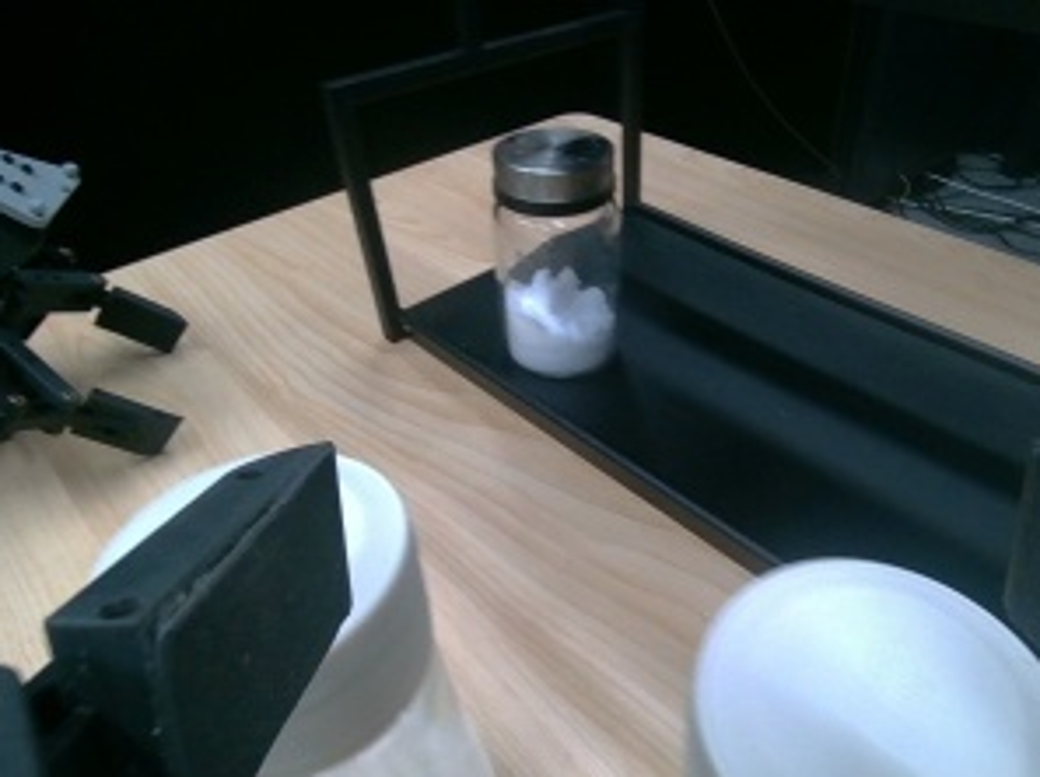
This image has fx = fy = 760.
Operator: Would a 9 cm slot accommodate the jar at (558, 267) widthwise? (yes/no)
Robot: Yes
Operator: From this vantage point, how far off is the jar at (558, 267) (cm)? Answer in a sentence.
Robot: From the viewpoint of this photo, the jar at (558, 267) is 33.3 cm away.
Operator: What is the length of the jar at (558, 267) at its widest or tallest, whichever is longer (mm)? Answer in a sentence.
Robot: Physically, the jar at (558, 267) is about 112 mm in length.
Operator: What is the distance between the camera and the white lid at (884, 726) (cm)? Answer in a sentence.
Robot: The camera sees the white lid at (884, 726) at a depth of 10.8 cm.
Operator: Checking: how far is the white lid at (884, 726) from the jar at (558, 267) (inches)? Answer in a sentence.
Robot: The segment joining the white lid at (884, 726) and the jar at (558, 267) has a length of 10.1 in.
